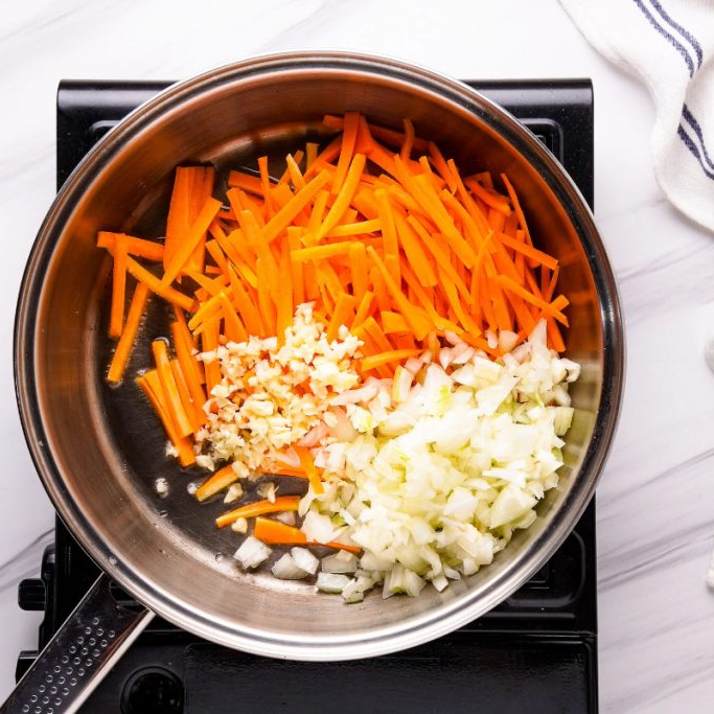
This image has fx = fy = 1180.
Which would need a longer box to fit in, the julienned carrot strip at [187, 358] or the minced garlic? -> minced garlic
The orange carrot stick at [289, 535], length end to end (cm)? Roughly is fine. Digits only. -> 5
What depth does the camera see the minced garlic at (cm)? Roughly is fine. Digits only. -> 53
